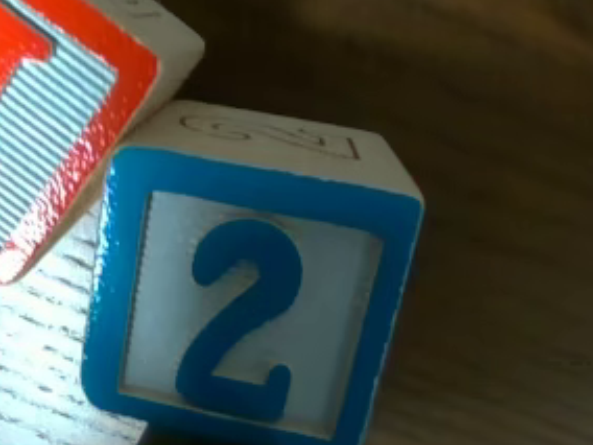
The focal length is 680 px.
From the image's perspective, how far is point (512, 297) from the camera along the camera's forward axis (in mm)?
99

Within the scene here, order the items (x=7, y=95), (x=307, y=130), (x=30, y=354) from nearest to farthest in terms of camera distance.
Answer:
(x=7, y=95)
(x=307, y=130)
(x=30, y=354)

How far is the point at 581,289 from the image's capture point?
99 mm

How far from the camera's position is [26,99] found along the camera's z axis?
62mm

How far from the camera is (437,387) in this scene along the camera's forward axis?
0.341 feet

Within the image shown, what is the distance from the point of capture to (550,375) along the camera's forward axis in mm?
103

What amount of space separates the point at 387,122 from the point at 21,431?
0.246ft

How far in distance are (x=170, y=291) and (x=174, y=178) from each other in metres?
0.01

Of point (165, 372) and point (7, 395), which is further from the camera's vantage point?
point (7, 395)

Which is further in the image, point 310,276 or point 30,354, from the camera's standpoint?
point 30,354

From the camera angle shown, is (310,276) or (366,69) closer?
(310,276)

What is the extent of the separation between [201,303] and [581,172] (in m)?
0.06

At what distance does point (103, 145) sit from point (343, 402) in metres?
0.04

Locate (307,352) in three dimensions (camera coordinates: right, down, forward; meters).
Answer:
(0.001, 0.013, 0.068)

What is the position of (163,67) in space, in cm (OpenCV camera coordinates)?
(-1.2, -1.4, 6.2)

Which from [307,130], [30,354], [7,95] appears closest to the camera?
[7,95]

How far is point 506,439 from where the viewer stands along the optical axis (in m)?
0.11

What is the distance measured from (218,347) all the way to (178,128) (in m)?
0.02

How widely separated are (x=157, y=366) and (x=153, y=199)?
1.7 cm

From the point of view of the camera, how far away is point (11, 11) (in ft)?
0.19

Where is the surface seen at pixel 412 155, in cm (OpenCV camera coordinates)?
(1.5, -0.9, 9.3)

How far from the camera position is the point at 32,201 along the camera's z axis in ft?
0.21

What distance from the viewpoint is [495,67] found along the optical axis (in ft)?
0.29
